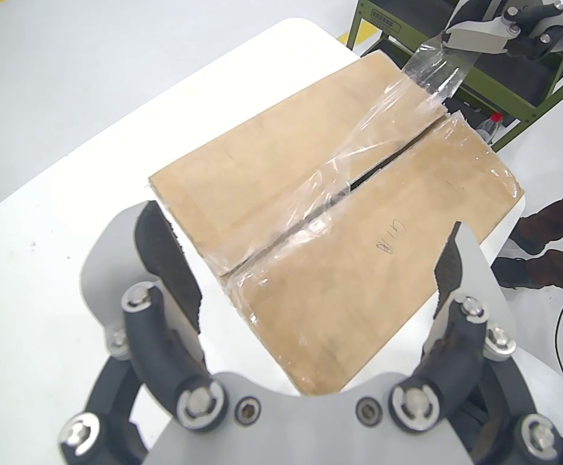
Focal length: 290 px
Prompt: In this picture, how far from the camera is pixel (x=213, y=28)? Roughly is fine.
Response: 1354 mm

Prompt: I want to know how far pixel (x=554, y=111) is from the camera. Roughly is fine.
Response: 1280 mm

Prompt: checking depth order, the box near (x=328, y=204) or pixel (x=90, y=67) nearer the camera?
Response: The box near (x=328, y=204)

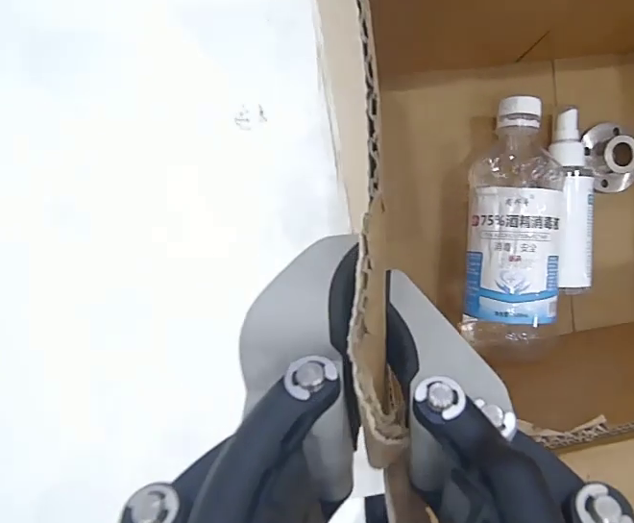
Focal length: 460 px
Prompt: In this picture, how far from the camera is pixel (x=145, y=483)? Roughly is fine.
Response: 378 mm

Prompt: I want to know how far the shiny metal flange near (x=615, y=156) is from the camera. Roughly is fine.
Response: 326 mm

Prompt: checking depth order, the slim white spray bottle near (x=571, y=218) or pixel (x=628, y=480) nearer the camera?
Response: Pixel (x=628, y=480)

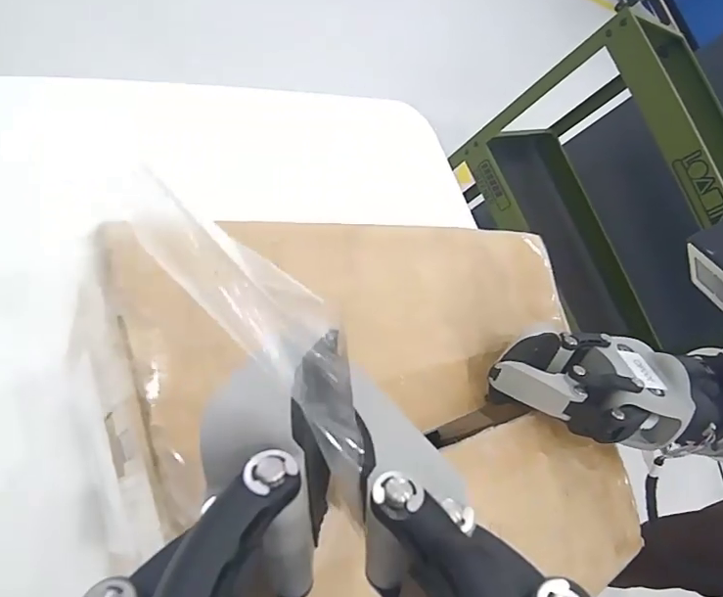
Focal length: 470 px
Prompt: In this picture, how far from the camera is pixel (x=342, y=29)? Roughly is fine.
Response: 1723 mm

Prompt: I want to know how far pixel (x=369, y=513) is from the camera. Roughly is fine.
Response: 85 mm

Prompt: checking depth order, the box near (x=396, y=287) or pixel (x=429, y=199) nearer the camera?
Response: The box near (x=396, y=287)

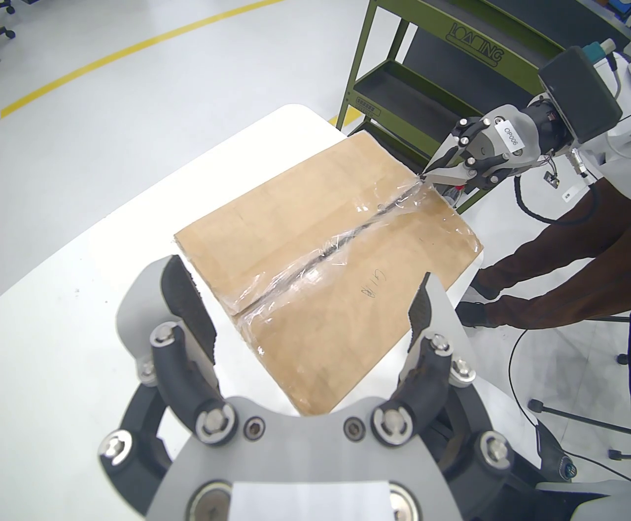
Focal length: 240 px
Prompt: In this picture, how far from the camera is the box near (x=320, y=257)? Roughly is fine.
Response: 267 mm

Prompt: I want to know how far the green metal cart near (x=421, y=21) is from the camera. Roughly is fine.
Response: 604 mm

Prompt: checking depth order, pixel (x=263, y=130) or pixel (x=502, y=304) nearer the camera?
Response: Pixel (x=263, y=130)

